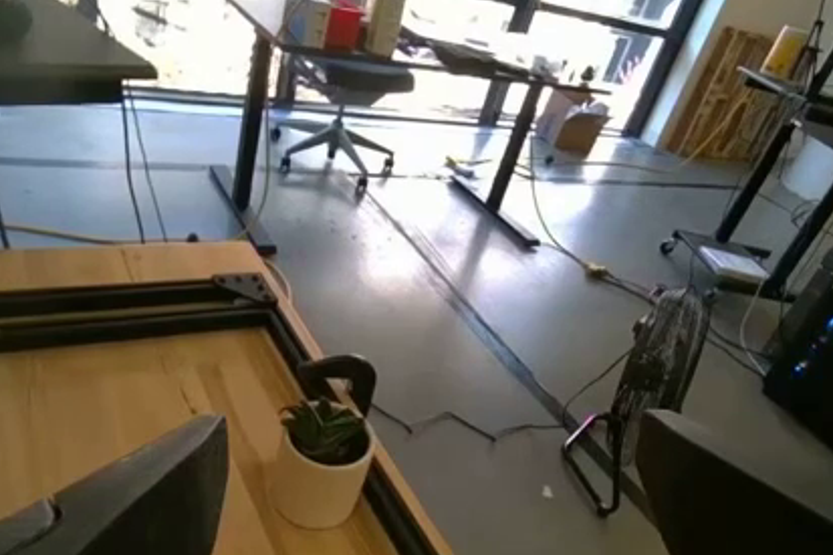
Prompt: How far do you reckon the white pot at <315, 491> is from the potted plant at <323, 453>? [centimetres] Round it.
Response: The white pot at <315, 491> and the potted plant at <323, 453> are 3 cm apart.

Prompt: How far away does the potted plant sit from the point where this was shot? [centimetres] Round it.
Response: The range from the camera to the potted plant is 51 cm.

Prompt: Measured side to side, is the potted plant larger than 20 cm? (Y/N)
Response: N

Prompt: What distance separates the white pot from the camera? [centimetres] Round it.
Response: By my estimate, the white pot is 51 cm from the camera.

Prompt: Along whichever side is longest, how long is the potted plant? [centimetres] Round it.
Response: In the real world, the longest dimension of the potted plant is about 10 cm.

